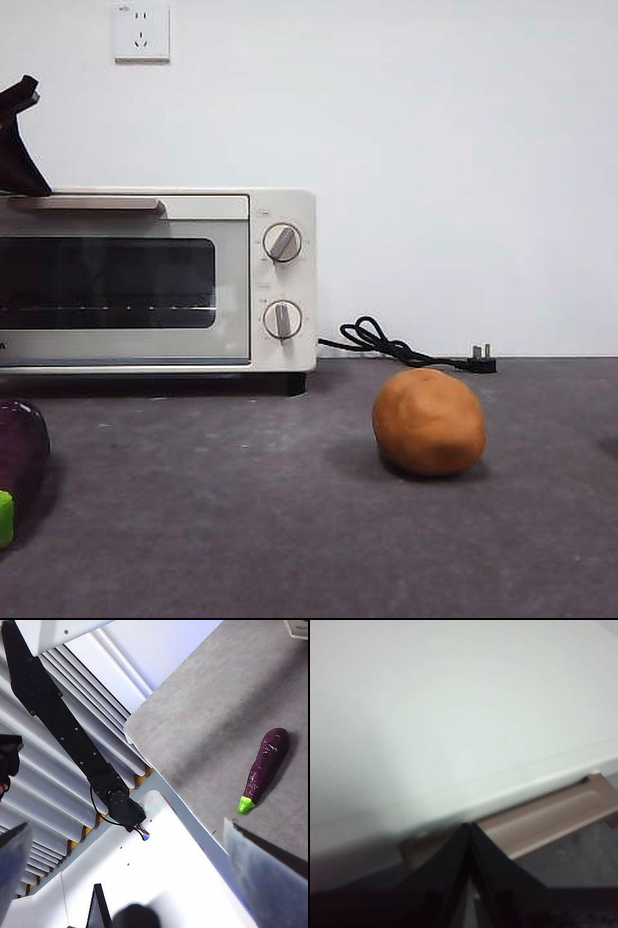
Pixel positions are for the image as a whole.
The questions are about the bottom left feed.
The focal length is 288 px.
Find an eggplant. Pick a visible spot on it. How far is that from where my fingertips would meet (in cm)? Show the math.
Where the fingertips would meet: at (131, 828), depth ≈ 13.4 cm
Eggplant: at (265, 766), depth ≈ 49.3 cm
Forward = object depth - fingertip depth = 49.3 - 13.4 = 35.9 cm
Right of the fingertips ≈ 22.8 cm
Down from the fingertips ≈ -3.7 cm
Total distance = √(forward² + right² + down²) = √(35.9² + 22.8² + (-3.7)²) = 42.7 cm
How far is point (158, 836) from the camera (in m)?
0.593
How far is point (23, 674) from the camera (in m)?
0.415
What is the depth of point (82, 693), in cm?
151.6
